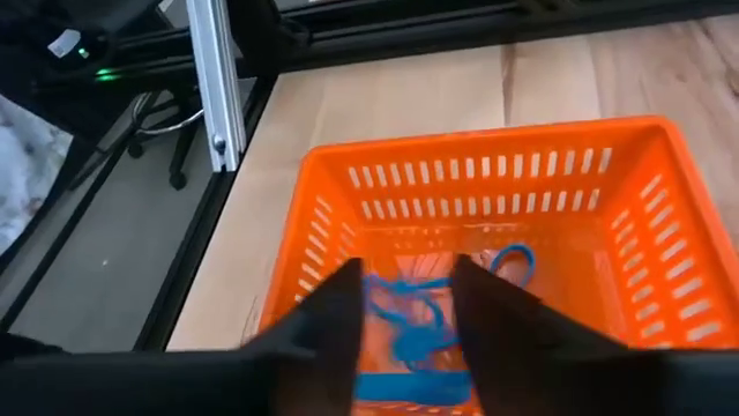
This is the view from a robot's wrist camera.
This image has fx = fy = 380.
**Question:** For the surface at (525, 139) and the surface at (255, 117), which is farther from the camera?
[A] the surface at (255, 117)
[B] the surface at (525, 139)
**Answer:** A

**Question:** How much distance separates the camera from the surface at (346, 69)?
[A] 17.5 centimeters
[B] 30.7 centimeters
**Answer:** B

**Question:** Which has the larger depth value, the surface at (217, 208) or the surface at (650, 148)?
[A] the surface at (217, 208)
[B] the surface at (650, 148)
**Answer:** A

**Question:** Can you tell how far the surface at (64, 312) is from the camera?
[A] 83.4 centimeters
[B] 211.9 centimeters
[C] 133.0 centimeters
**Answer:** C

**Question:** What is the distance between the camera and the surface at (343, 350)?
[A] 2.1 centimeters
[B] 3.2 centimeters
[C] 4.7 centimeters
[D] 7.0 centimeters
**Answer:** D

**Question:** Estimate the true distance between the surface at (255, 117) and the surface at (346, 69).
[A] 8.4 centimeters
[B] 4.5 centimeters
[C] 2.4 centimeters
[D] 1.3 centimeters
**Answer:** A

